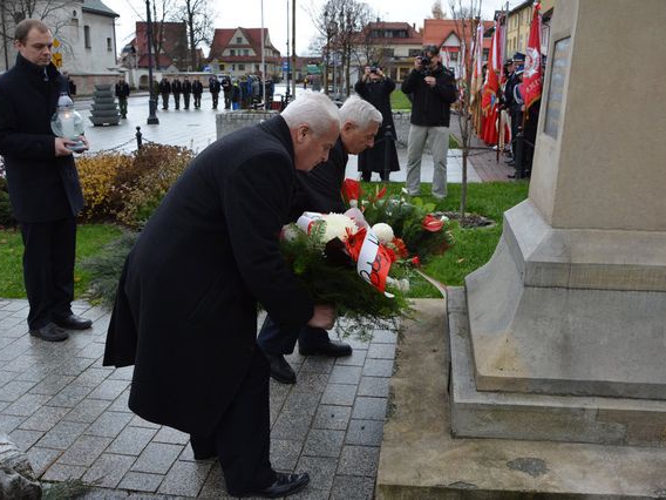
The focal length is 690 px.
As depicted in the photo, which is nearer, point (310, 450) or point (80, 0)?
point (310, 450)

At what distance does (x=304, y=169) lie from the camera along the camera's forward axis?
2.96 meters

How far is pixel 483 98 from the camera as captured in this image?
18.4 metres

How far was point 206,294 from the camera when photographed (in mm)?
2748

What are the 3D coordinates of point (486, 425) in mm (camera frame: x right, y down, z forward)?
(677, 775, 3054)

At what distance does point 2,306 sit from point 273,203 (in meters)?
4.32

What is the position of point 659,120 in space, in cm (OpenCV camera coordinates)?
(143, -57, 302)

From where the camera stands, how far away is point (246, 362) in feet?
9.64

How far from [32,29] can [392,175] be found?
9.50 meters

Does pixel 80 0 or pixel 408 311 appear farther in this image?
pixel 80 0

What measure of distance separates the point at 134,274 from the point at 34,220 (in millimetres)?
2452

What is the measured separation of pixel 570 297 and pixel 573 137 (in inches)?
28.6

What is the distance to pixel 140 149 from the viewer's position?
10.2 metres

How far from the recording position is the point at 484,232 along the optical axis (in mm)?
7766

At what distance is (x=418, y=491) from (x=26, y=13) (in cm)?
5122

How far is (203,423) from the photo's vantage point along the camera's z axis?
2919 millimetres

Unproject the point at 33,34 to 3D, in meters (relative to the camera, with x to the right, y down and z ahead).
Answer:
(-2.00, -1.44, 4.67)

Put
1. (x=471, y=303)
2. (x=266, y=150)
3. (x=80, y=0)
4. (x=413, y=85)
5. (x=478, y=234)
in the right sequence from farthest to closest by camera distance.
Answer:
1. (x=80, y=0)
2. (x=413, y=85)
3. (x=478, y=234)
4. (x=471, y=303)
5. (x=266, y=150)

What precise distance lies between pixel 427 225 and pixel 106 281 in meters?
3.46

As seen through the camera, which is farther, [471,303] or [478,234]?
[478,234]

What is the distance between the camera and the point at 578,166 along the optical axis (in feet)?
10.3

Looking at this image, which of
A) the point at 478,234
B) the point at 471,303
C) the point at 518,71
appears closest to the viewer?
the point at 471,303

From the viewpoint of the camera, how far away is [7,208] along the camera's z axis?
9191 mm
